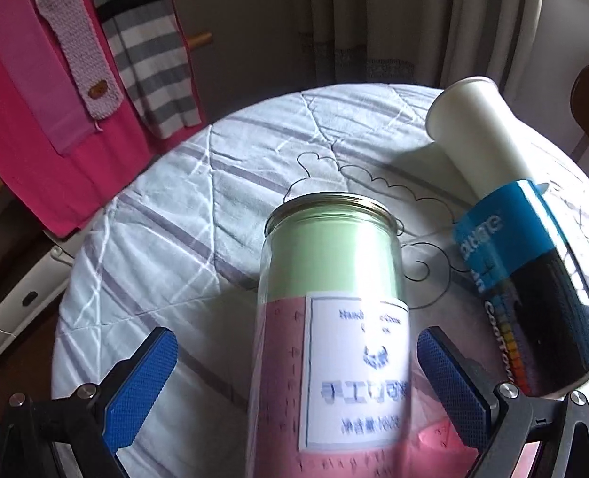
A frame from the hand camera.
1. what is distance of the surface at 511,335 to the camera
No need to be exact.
106 millimetres.
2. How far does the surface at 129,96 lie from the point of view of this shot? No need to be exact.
648 millimetres.
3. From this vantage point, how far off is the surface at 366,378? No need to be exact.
82 millimetres.
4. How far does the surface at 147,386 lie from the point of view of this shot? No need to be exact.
82 millimetres.
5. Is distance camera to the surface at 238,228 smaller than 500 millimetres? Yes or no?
Yes.
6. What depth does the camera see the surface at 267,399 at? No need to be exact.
87 millimetres.
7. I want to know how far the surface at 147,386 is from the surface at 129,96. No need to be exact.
834 millimetres.
